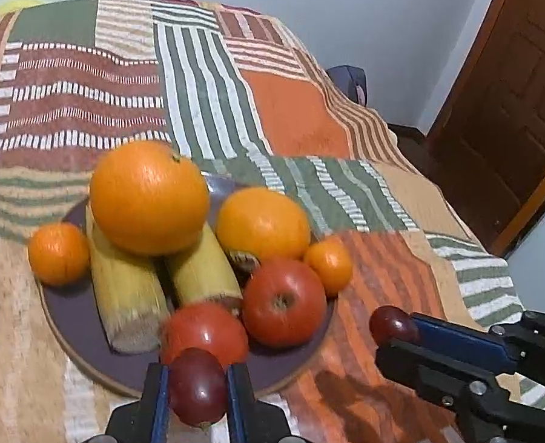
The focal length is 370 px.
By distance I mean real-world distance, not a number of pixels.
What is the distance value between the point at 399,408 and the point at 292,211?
14.2 centimetres

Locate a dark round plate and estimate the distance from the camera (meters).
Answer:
(77, 326), 0.174 meters

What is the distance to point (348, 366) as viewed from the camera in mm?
217

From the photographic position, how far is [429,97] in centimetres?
206.4

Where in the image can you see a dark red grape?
(197,385)

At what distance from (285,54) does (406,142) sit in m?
1.792

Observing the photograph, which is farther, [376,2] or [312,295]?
[376,2]

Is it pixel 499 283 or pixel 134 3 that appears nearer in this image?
pixel 499 283

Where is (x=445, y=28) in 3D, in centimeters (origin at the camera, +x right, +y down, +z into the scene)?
(99.5, -108.2, 169.8)

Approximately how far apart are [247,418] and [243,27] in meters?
0.618

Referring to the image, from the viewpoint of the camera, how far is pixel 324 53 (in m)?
1.541

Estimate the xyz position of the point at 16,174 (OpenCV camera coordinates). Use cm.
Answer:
(-21.4, -4.9, 26.3)

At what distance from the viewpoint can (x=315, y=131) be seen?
17.33 inches

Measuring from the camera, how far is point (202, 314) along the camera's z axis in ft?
0.556

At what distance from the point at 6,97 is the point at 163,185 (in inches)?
11.06

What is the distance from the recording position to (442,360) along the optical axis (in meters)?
0.128

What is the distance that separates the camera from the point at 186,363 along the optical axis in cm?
10.8

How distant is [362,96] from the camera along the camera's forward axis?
1.458 meters

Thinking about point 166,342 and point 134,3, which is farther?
point 134,3
